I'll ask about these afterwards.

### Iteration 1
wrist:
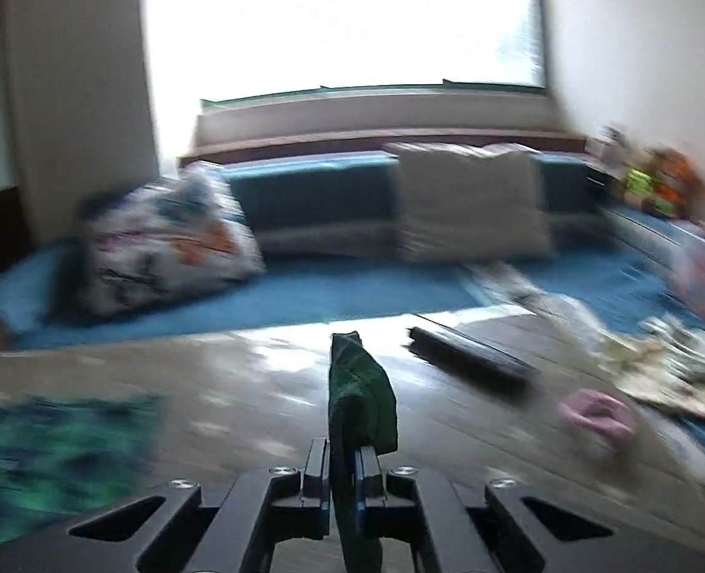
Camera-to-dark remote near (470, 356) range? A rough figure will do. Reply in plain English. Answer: Depth: 0.5 m.

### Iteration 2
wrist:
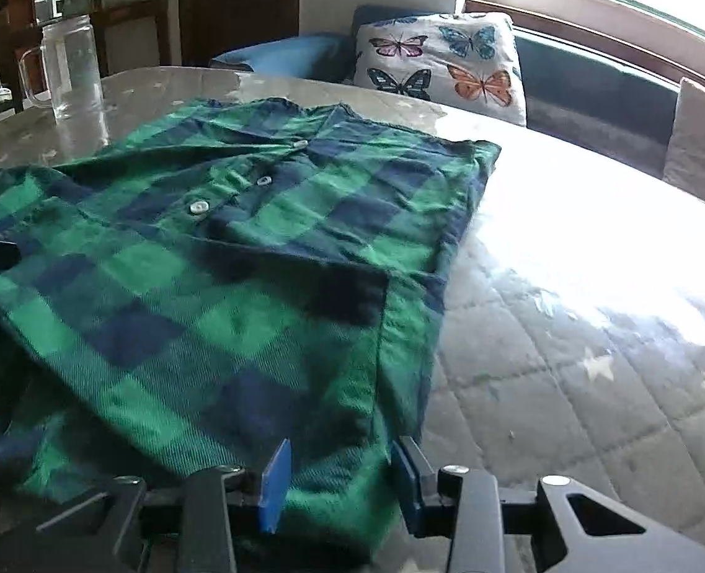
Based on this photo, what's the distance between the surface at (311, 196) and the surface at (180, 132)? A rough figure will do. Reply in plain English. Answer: Close to 0.2 m.

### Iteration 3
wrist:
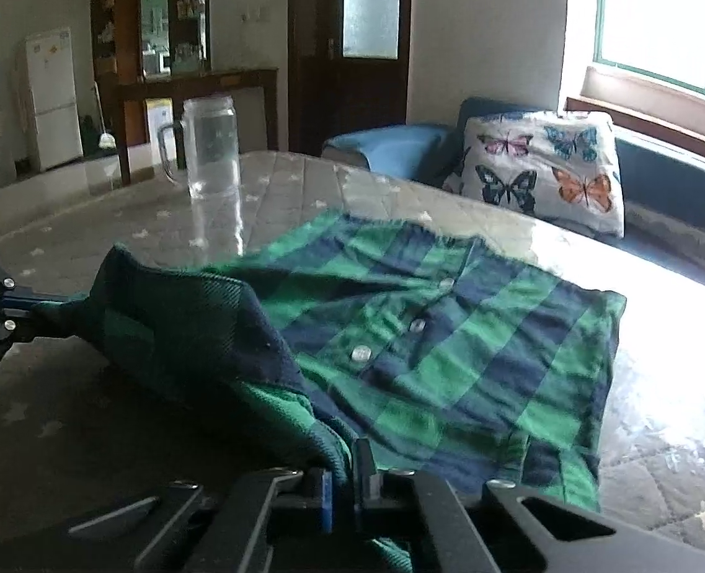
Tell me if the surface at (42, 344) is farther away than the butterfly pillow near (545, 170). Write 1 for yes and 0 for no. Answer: 0
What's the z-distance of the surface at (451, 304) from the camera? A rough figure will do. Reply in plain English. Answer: 0.4 m or so.
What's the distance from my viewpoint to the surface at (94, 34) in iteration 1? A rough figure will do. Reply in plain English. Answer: It's roughly 1.6 m from the lens.
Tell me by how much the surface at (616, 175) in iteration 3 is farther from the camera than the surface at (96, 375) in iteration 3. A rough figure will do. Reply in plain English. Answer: My estimate is 1.2 m.
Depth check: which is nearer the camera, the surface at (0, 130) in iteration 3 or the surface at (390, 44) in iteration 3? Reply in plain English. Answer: Looks like the surface at (390, 44) in iteration 3.
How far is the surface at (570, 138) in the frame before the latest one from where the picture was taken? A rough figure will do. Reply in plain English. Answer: 1.6 m or so.
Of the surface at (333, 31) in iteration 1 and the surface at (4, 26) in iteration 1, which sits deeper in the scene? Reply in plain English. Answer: I think the surface at (333, 31) in iteration 1.
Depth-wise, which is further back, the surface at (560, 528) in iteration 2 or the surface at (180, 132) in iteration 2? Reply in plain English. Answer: The surface at (180, 132) in iteration 2 is more distant.
